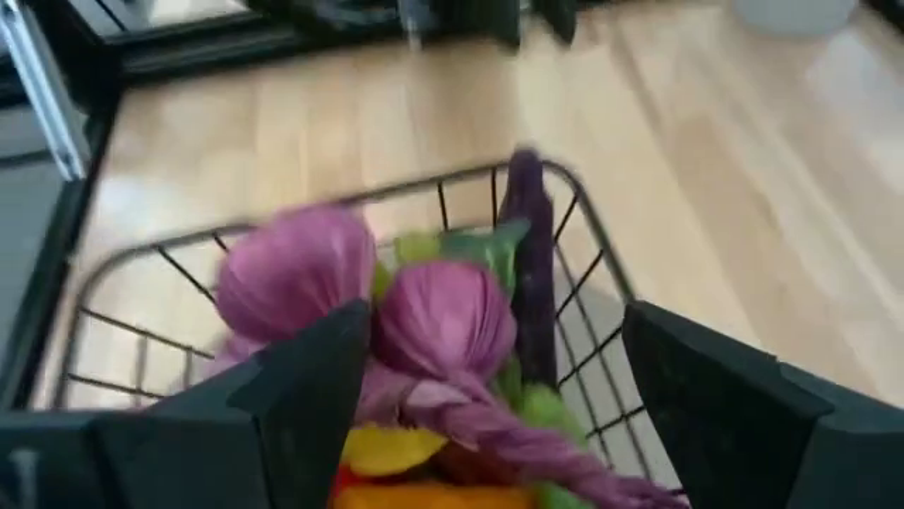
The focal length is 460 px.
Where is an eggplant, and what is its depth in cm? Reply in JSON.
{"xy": [526, 202], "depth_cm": 20.3}
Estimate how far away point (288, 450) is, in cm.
7.0
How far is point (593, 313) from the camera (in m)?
0.297
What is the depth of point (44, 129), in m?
0.388
